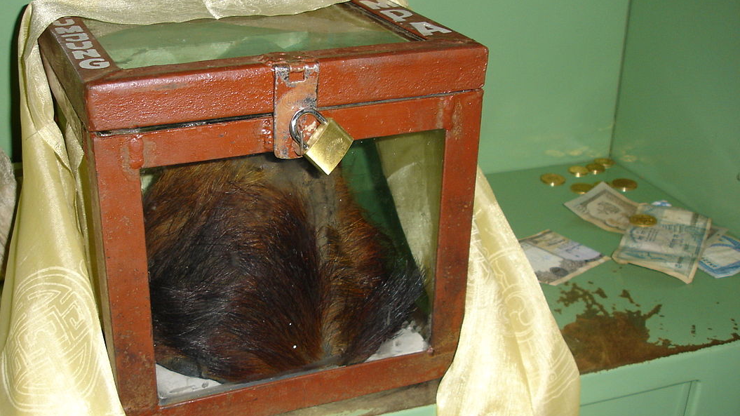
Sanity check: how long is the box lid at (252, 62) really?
31.9 centimeters
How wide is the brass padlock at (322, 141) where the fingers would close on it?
3.4 centimeters
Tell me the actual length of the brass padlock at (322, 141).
4.7 centimeters
